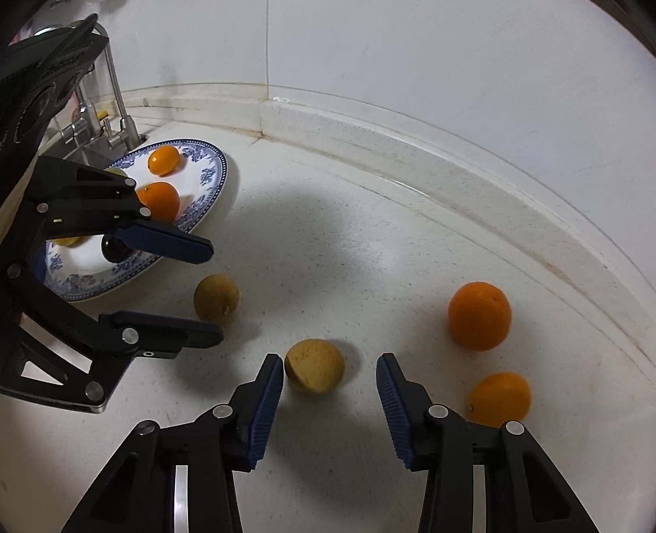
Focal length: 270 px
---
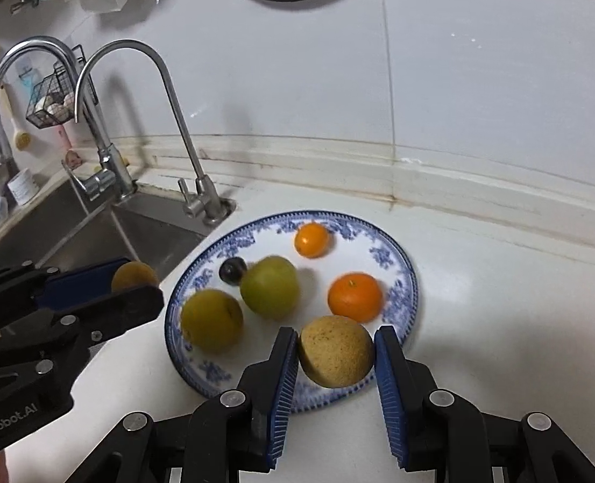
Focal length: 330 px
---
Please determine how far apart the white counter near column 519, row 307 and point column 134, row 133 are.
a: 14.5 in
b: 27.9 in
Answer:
b
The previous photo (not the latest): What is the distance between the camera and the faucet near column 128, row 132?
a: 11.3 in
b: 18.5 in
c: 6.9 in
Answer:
a
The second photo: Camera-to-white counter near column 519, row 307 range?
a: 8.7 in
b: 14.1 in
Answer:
a
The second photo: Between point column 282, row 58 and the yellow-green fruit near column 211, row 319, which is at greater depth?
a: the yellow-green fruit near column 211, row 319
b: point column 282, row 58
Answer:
b
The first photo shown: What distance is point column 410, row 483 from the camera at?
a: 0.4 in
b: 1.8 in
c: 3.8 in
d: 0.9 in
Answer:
c
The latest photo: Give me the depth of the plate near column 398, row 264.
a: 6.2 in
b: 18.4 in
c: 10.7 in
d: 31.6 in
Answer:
c
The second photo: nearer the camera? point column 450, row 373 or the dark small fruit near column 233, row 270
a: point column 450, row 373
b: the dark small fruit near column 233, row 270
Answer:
a
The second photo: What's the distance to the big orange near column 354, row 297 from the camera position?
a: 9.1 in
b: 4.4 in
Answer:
a
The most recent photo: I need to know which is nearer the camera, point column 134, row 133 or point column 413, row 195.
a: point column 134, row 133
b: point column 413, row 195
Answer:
b
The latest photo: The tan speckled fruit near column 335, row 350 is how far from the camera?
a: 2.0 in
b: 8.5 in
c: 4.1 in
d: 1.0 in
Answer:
c
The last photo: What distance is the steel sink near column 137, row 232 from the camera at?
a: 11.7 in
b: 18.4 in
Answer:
b
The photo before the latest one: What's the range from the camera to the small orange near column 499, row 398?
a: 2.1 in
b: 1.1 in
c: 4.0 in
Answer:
c
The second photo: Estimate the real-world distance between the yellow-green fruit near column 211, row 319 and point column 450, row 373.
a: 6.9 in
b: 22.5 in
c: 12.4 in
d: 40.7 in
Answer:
a
